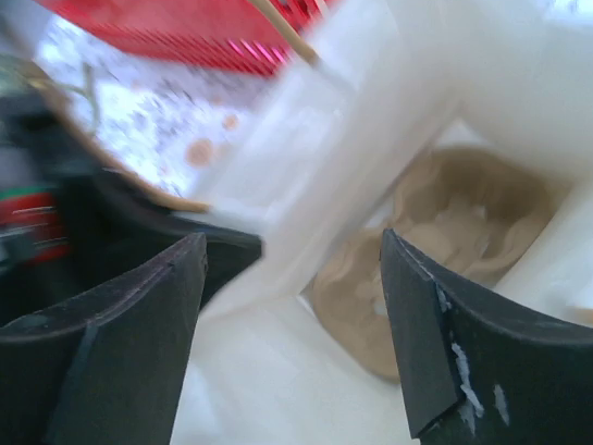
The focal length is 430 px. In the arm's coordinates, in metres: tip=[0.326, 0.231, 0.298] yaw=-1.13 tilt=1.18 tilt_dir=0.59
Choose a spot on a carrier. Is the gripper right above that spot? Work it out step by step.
Carrier: pixel (459, 238)
Where the gripper would land: (401, 287)
Offset right in the image ~ 0.056 m
Offset up in the image ~ 0.033 m
Image right, in the arm's axes = (cos(yaw), sin(yaw)) = (cos(-1.13), sin(-1.13)) = (0.427, -0.904)
Image up, in the arm's axes = (-sin(yaw), cos(yaw)) = (0.904, 0.427)
Move = offset right * image right + offset up * image up = 0.056 * (0.427, -0.904) + 0.033 * (0.904, 0.427) = (0.054, -0.037) m
Goal = tip + move = (0.326, 0.231) + (0.054, -0.037) = (0.380, 0.194) m
Length of the move = sqrt(0.054**2 + (-0.037)**2) = 0.065 m
Lined up (within 0.02 m)? 0.065 >= 0.02, so no
